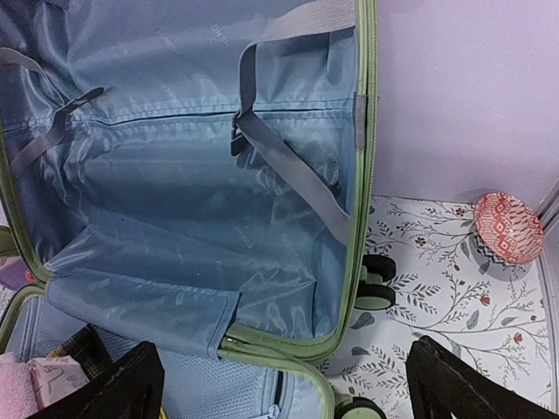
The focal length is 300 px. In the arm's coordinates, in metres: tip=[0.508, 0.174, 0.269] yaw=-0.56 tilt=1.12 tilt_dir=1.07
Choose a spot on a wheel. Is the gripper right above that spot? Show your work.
Wheel: at (362, 408)
Where the gripper would land: (309, 389)
Gap right in the image: about 0.043 m
Gap up in the image: about -0.020 m
Image right, in the arm's axes = (cos(yaw), sin(yaw)) = (cos(-0.56), sin(-0.56)) = (0.847, -0.531)
Image up, in the arm's axes = (-sin(yaw), cos(yaw)) = (0.531, 0.847)
Move = gap right * image right + gap up * image up = 0.043 * (0.847, -0.531) + (-0.020) * (0.531, 0.847) = (0.026, -0.040) m
Goal = tip + move = (0.508, 0.174) + (0.026, -0.040) = (0.534, 0.134) m
Length of the move = sqrt(0.026^2 + (-0.040)^2) = 0.048 m
Lined up (within 0.02 m)? 0.048 >= 0.02, so no
